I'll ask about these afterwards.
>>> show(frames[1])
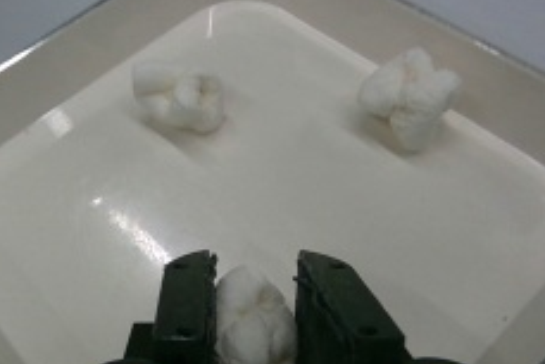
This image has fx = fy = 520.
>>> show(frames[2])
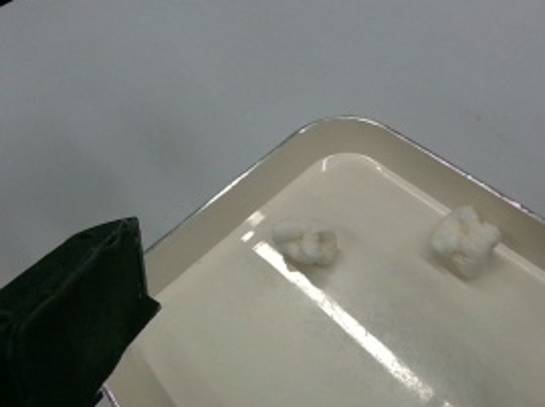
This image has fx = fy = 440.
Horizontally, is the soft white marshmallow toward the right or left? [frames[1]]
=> Left
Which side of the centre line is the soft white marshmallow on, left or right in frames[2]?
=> Right
